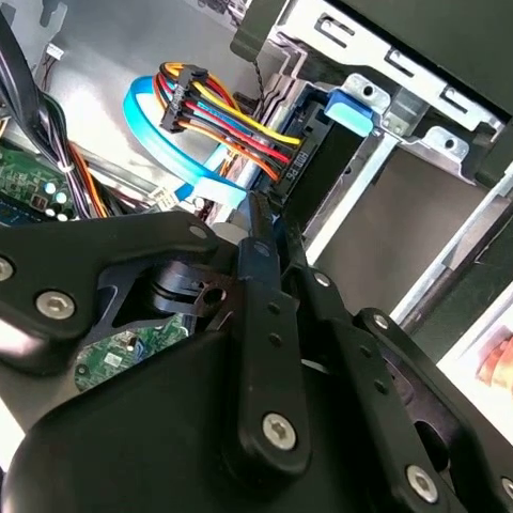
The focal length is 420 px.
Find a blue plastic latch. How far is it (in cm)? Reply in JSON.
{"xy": [350, 112], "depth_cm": 14.3}
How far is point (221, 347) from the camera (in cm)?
8.6
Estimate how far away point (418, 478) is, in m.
0.066
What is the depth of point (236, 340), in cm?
8.5
